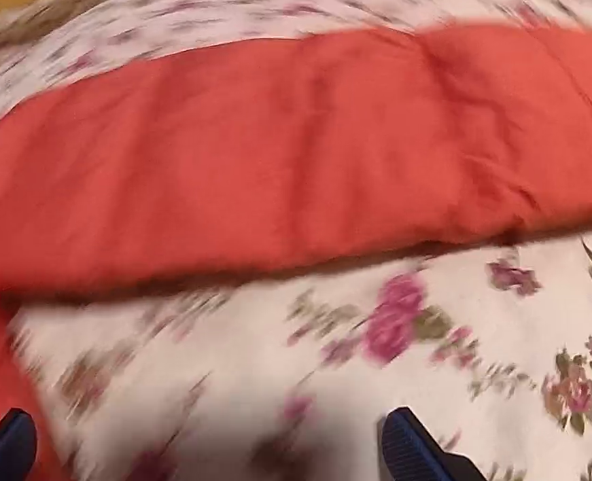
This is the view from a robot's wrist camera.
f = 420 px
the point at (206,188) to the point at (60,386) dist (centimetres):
9.3
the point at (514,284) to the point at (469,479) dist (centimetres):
7.6
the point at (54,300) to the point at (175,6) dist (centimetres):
27.3
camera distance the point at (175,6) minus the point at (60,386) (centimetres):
17.4
